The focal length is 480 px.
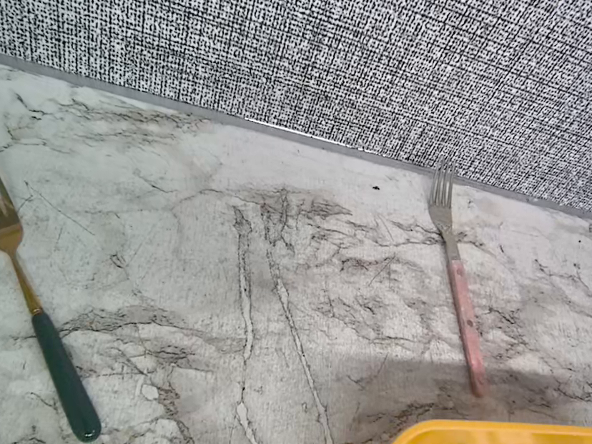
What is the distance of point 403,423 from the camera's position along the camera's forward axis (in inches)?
13.43

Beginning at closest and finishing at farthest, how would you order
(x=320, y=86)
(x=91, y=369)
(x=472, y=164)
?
(x=91, y=369), (x=320, y=86), (x=472, y=164)

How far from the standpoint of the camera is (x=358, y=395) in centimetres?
34.2

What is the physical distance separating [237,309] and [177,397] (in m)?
0.07

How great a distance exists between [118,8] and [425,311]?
340mm

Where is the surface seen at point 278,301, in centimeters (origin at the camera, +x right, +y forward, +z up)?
(-1.2, 36.2, -5.9)

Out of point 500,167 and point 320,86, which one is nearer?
point 320,86

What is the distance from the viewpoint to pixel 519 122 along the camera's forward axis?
479 millimetres

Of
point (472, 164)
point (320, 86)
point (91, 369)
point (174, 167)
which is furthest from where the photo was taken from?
point (472, 164)

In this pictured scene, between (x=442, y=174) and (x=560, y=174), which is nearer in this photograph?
(x=442, y=174)

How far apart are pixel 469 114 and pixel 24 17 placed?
396 mm

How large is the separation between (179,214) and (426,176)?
0.25 m

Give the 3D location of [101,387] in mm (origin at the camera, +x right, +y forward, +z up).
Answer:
(-120, 295, -99)

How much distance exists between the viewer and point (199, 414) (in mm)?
303

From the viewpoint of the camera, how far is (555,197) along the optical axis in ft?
1.79

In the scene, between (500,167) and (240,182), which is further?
(500,167)

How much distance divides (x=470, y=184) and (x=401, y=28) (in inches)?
6.57

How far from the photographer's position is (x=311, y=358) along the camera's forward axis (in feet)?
1.14

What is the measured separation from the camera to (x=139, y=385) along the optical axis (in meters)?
0.30

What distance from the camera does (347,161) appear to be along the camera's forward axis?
459 millimetres

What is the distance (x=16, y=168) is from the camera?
0.35 m

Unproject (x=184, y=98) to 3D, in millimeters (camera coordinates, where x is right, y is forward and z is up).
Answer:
(-101, 456, 103)

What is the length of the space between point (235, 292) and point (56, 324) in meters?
0.12
